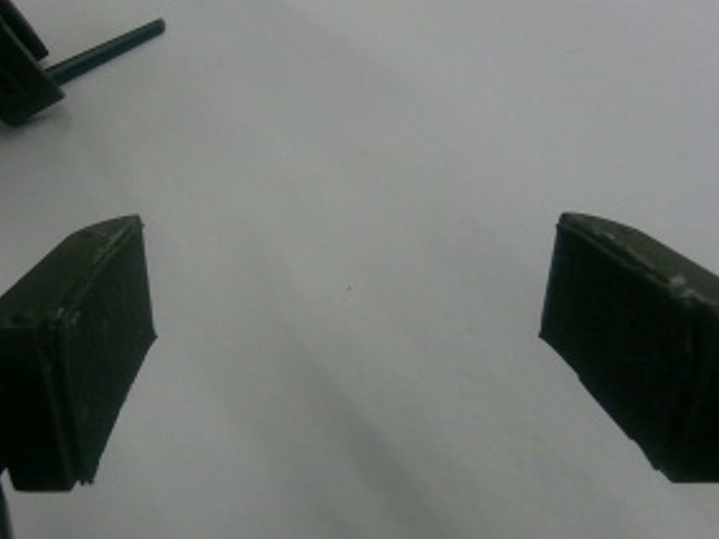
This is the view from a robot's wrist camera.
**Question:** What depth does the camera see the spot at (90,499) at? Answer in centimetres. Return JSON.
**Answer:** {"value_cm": 14}

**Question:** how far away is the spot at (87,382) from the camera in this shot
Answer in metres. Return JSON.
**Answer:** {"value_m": 0.07}

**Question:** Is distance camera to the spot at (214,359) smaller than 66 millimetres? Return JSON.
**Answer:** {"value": false}

